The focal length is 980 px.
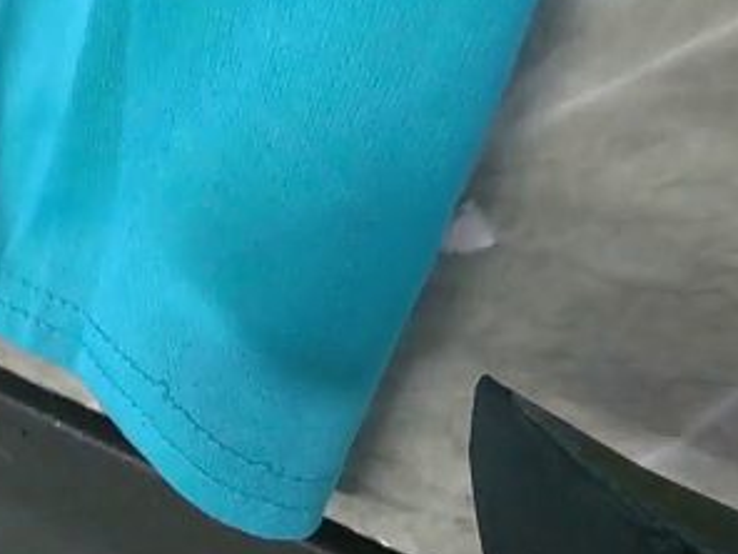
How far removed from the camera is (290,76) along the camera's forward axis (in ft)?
0.485

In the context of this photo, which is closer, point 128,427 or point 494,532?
point 494,532

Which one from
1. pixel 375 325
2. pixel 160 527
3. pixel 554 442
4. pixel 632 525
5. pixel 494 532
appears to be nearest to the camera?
pixel 632 525

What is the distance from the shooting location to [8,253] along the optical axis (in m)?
0.195

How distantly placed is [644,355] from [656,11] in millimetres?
52

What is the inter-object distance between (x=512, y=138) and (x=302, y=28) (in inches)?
1.38

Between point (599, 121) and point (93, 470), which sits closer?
point (599, 121)

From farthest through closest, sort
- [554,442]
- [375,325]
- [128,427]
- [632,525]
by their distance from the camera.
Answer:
[128,427], [375,325], [554,442], [632,525]

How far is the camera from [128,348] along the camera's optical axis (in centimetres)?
18.5

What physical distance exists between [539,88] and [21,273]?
0.364 ft

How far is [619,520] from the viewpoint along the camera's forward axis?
0.312ft

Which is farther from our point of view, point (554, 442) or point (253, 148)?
point (253, 148)

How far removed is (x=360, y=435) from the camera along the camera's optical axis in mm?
188

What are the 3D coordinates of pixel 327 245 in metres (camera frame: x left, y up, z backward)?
(0.007, 0.005, -0.157)

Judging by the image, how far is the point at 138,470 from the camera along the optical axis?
218 millimetres

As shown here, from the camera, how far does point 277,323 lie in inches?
6.55

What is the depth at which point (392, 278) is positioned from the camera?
15.8 cm

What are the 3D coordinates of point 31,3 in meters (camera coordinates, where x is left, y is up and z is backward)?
(0.061, 0.049, -0.169)

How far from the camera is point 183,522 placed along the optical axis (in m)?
0.219

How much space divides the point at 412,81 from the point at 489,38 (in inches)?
0.49

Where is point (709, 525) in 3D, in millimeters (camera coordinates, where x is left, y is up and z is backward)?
(-31, -23, -95)
